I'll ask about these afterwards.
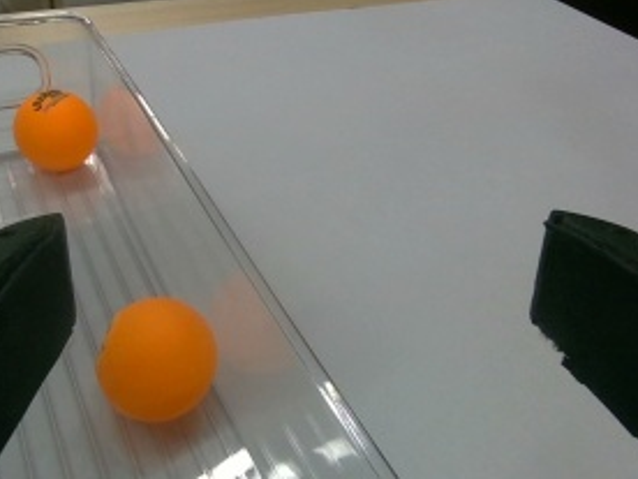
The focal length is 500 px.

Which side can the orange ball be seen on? left
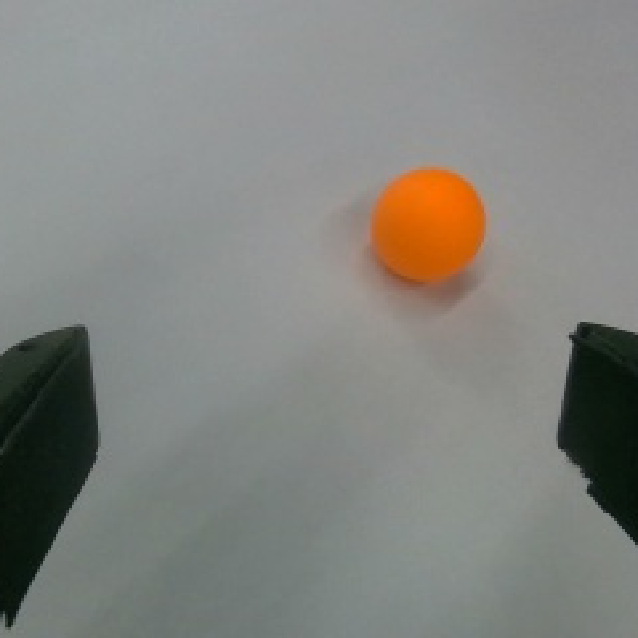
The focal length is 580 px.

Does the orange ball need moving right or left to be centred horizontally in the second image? left
